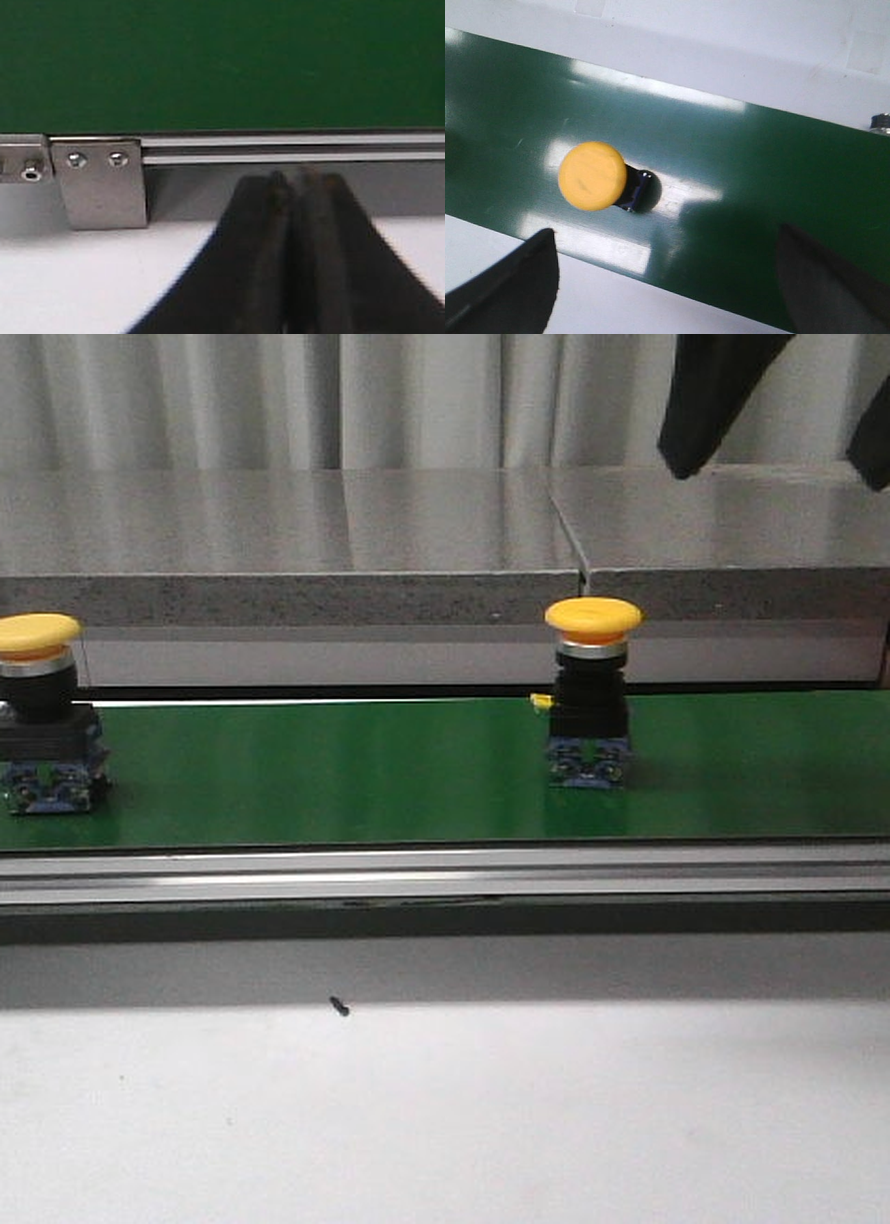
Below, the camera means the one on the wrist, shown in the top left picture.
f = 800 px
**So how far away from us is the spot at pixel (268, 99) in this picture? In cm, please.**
approx. 31.9 centimeters

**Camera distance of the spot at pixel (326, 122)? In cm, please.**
approx. 31.3 centimeters

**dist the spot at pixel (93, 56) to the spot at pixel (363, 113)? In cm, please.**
approx. 11.2 centimeters

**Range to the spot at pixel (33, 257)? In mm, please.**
approx. 361 millimeters

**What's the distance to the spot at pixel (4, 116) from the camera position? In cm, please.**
approx. 31.3 centimeters

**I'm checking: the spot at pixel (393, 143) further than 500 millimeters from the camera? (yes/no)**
no

